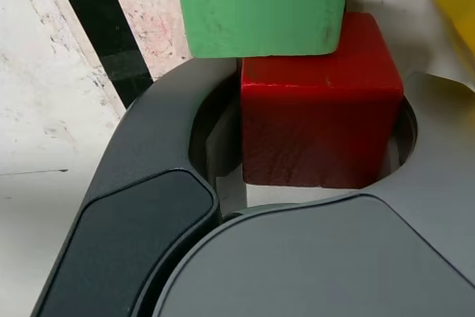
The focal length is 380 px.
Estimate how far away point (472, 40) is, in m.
0.10
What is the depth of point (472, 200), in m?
0.06
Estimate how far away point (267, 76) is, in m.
0.09
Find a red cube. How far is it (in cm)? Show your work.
Location: (320, 113)
Edge pixels: (241, 100), (401, 100)
Apparent size = 401 - 241 = 160 px
Actual size ≈ 3.7 cm
Depth = focal length · actual size / apparent size = 380 · 3.7 / 160 = 8.8 cm
